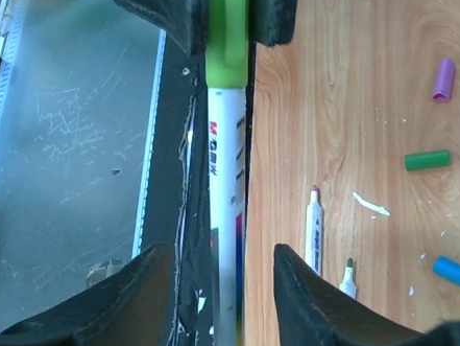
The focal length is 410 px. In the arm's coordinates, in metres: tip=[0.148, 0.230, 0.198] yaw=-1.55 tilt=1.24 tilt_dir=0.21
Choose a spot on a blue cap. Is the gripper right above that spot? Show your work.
Blue cap: at (457, 274)
Where the gripper would land: (347, 300)
Error right in the picture ~ 0.076 m
Error up in the picture ~ 0.012 m
Picture right, in the arm's axes = (cos(yaw), sin(yaw)) = (cos(-1.55), sin(-1.55)) = (0.021, -1.000)
Picture up, in the arm's axes = (-sin(yaw), cos(yaw)) = (1.000, 0.021)
Move = error right * picture right + error up * picture up = 0.076 * (0.021, -1.000) + 0.012 * (1.000, 0.021) = (0.014, -0.076) m
Target = tip + move = (0.148, 0.230) + (0.014, -0.076) = (0.162, 0.154) m
Distance to move = sqrt(0.014**2 + (-0.076)**2) = 0.077 m
Lined up (within 0.02 m)? 0.077 >= 0.02, so no
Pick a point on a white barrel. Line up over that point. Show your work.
White barrel: at (224, 194)
Where the gripper would land: (347, 300)
Error right in the picture ~ 0.020 m, ignoring height (the point only appears left of the landing spot because of the viewpoint)
Error up in the picture ~ 0.010 m
Picture right, in the arm's axes = (cos(yaw), sin(yaw)) = (cos(-1.55), sin(-1.55)) = (0.021, -1.000)
Picture up, in the arm's axes = (-sin(yaw), cos(yaw)) = (1.000, 0.021)
Move = error right * picture right + error up * picture up = 0.020 * (0.021, -1.000) + 0.010 * (1.000, 0.021) = (0.010, -0.020) m
Target = tip + move = (0.148, 0.230) + (0.010, -0.020) = (0.158, 0.210) m
Distance to move = sqrt(0.010**2 + (-0.020)**2) = 0.022 m
Lined up before the move (within 0.02 m)? 0.022 >= 0.02, so no
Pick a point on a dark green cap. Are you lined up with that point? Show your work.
Dark green cap: at (427, 161)
Where the gripper would land: (347, 300)
Error right in the picture ~ 0.069 m
Error up in the picture ~ 0.097 m
Picture right, in the arm's axes = (cos(yaw), sin(yaw)) = (cos(-1.55), sin(-1.55)) = (0.021, -1.000)
Picture up, in the arm's axes = (-sin(yaw), cos(yaw)) = (1.000, 0.021)
Move = error right * picture right + error up * picture up = 0.069 * (0.021, -1.000) + 0.097 * (1.000, 0.021) = (0.098, -0.067) m
Target = tip + move = (0.148, 0.230) + (0.098, -0.067) = (0.246, 0.163) m
Distance to move = sqrt(0.098**2 + (-0.067)**2) = 0.119 m
Lined up (within 0.02 m)? 0.119 >= 0.02, so no
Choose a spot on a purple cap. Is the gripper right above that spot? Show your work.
Purple cap: at (442, 78)
Where the gripper would land: (347, 300)
Error right in the picture ~ 0.089 m
Error up in the picture ~ 0.159 m
Picture right, in the arm's axes = (cos(yaw), sin(yaw)) = (cos(-1.55), sin(-1.55)) = (0.021, -1.000)
Picture up, in the arm's axes = (-sin(yaw), cos(yaw)) = (1.000, 0.021)
Move = error right * picture right + error up * picture up = 0.089 * (0.021, -1.000) + 0.159 * (1.000, 0.021) = (0.161, -0.086) m
Target = tip + move = (0.148, 0.230) + (0.161, -0.086) = (0.309, 0.144) m
Distance to move = sqrt(0.161**2 + (-0.086)**2) = 0.183 m
Lined up (within 0.02 m)? 0.183 >= 0.02, so no
